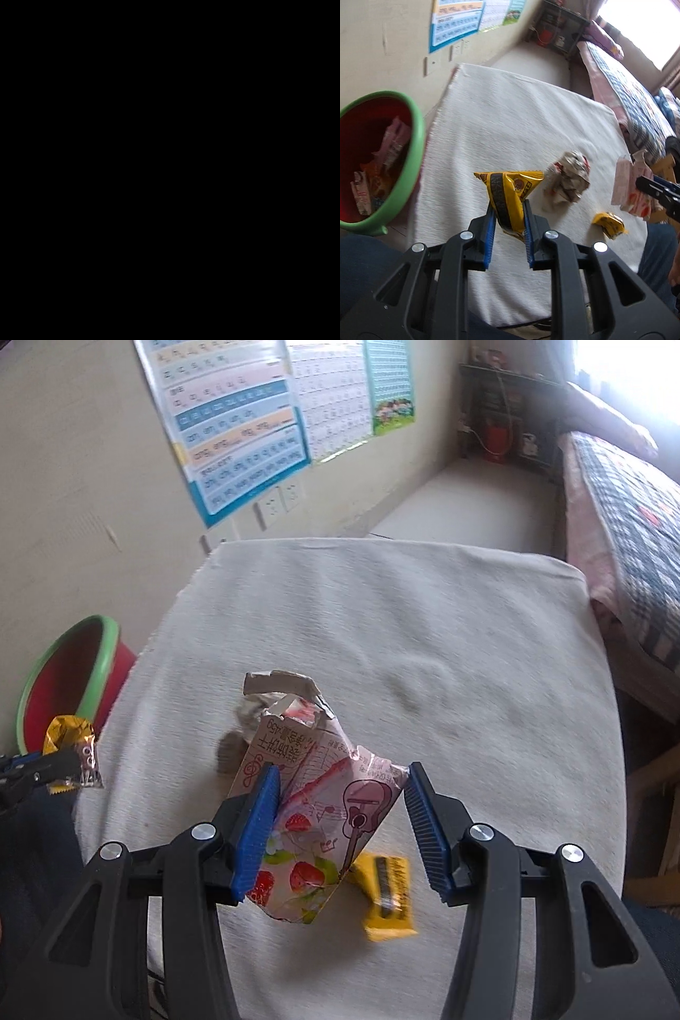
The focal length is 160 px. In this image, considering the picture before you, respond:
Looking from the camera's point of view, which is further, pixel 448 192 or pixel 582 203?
pixel 582 203

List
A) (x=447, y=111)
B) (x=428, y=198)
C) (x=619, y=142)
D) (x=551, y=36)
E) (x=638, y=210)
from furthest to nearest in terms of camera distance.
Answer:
1. (x=551, y=36)
2. (x=619, y=142)
3. (x=447, y=111)
4. (x=428, y=198)
5. (x=638, y=210)

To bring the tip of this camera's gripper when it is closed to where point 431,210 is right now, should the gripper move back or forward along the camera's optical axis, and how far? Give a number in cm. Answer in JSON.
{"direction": "forward", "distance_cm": 5.6}

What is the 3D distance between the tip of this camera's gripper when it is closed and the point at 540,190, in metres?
0.131

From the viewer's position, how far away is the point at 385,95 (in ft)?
0.654

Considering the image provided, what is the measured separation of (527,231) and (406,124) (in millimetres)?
266

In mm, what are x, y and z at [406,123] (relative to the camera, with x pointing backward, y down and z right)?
(-231, -80, -181)

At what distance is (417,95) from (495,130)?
46.9 centimetres

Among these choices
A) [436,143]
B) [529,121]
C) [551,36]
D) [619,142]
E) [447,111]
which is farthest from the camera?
[551,36]

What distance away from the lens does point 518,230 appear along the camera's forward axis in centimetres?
10.0

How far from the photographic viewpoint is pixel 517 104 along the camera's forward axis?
0.327 metres

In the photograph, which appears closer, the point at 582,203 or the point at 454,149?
the point at 454,149

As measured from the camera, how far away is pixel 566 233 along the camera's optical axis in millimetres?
234

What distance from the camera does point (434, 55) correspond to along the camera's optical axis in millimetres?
455

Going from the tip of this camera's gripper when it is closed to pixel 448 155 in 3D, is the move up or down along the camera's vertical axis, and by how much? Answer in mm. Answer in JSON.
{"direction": "up", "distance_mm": 52}

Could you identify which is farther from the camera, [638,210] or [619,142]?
[619,142]

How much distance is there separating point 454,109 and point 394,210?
201mm

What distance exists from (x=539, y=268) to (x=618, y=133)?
527 mm

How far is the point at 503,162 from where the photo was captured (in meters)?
0.254

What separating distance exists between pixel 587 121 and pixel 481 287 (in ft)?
1.439

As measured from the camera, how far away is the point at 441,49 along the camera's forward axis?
46.4cm

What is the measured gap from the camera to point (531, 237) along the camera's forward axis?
0.260ft

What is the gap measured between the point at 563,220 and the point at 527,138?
0.159 m

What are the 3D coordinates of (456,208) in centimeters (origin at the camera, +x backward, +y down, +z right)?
(-19.9, 5.1, -7.0)

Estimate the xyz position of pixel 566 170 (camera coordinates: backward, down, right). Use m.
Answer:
(-0.236, 0.001, 0.087)

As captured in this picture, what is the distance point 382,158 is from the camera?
0.773 feet

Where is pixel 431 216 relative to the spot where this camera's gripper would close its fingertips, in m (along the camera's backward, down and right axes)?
(-0.053, 0.031, -0.101)
